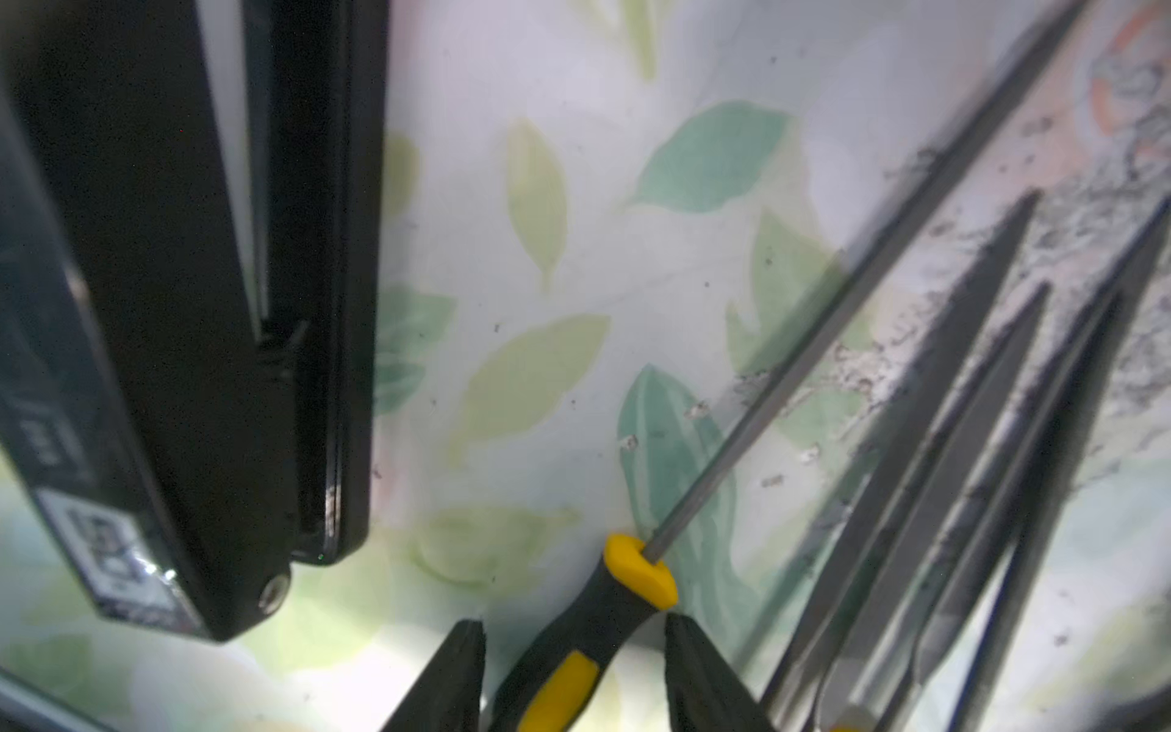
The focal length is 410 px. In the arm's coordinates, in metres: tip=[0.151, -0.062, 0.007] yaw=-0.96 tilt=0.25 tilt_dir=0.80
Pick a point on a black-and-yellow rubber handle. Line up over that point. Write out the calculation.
Black-and-yellow rubber handle: pixel (551, 682)
Going straight down, the gripper lands at: (575, 617)
Error right in the picture ≈ -0.004 m
Error up in the picture ≈ -0.006 m
Picture right, in the arm's axes = (cos(yaw), sin(yaw)) = (cos(-0.96), sin(-0.96)) = (0.574, -0.819)
Picture up, in the arm's axes = (-sin(yaw), cos(yaw)) = (0.819, 0.574)
Move = error right · picture right + error up · picture up = -0.004 · (0.574, -0.819) + (-0.006) · (0.819, 0.574) = (-0.007, 0.000) m
Goal = tip + move = (0.151, -0.062) + (-0.007, 0.000) = (0.144, -0.062) m
Length of the move = √((-0.007)² + 0.000²) = 0.007 m
Lined up to begin with (within 0.02 m)? 0.007 < 0.02, so yes
